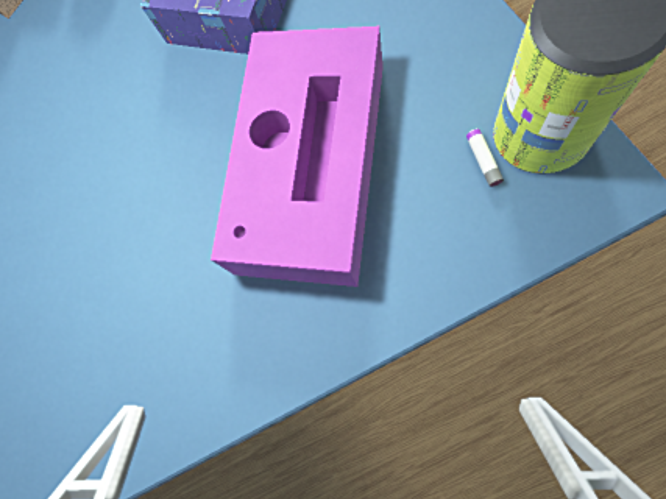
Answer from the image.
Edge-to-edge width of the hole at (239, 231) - 10mm
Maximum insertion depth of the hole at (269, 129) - 33mm
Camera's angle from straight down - 18 deg
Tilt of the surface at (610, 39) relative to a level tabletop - 0 deg
